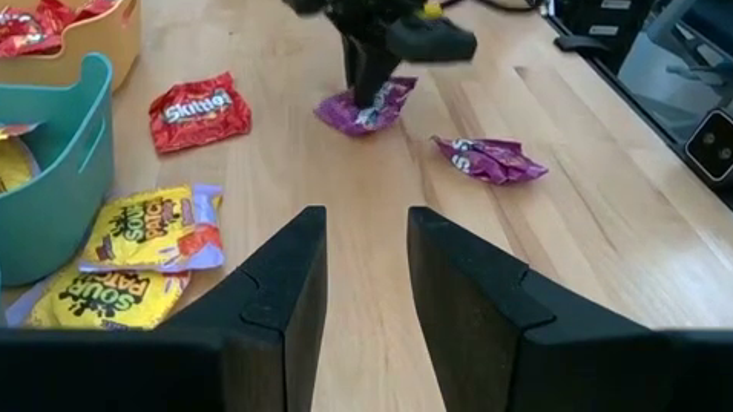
If you widened the canvas to add room next to the yellow candy packet located at [154, 230] on the side away from the purple packet located at [491, 160], which edge would you extend, left or right? Answer: left
Is it true or false that the yellow candy packet located at [154, 230] lies on the side of the purple packet located at [491, 160] opposite the left? Answer: false
Using the usual image convention with the origin at the top-left corner, which has a greater row index: the yellow candy packet located at [154, 230] or the purple packet located at [491, 160]? Answer: the yellow candy packet
